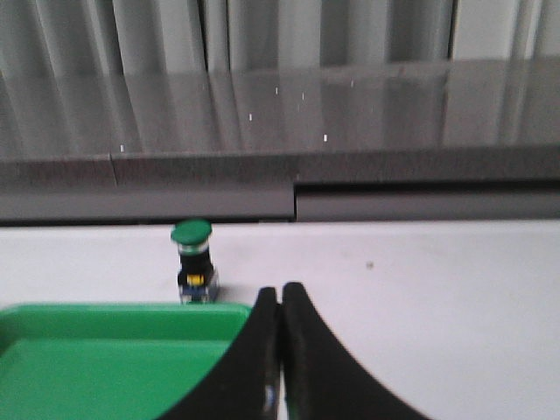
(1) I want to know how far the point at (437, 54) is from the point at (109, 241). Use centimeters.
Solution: 89.8 cm
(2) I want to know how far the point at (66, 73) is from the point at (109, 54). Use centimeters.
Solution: 11.9 cm
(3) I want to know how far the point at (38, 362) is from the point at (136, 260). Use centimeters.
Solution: 15.9 cm
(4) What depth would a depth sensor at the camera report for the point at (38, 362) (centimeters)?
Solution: 36.5 cm
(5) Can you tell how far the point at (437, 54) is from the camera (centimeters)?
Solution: 107.1 cm
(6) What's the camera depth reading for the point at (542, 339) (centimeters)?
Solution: 35.8 cm
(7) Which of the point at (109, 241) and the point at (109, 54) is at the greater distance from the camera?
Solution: The point at (109, 54)
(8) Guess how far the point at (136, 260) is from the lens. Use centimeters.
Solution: 50.5 cm
